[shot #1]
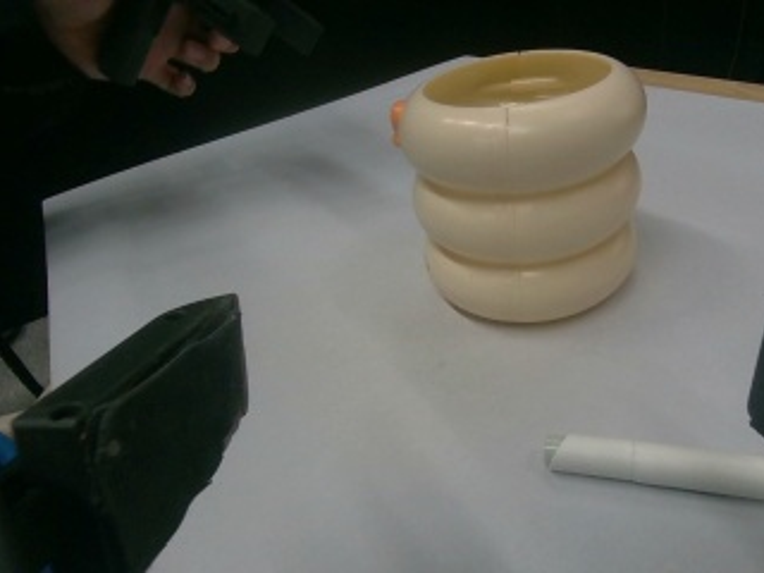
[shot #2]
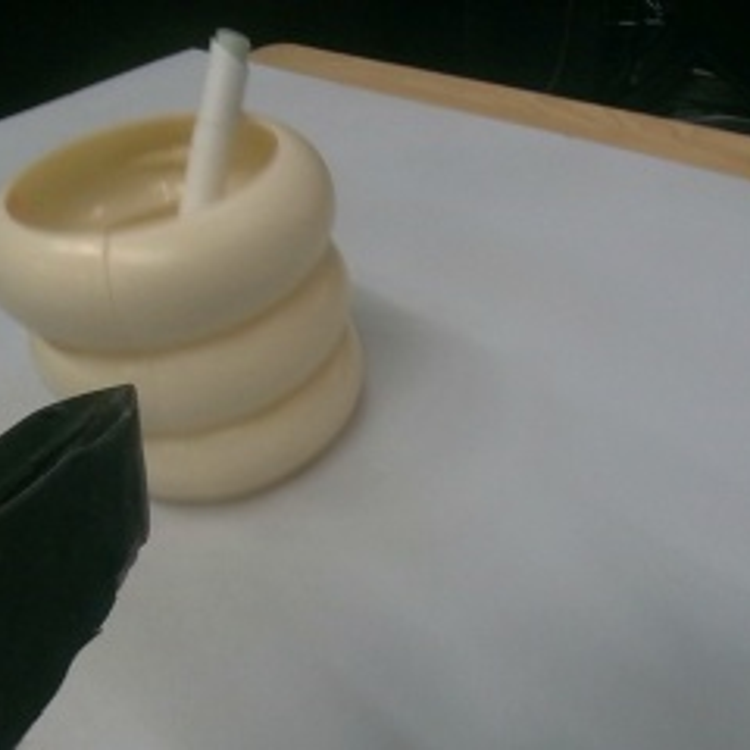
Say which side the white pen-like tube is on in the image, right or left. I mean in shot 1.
right
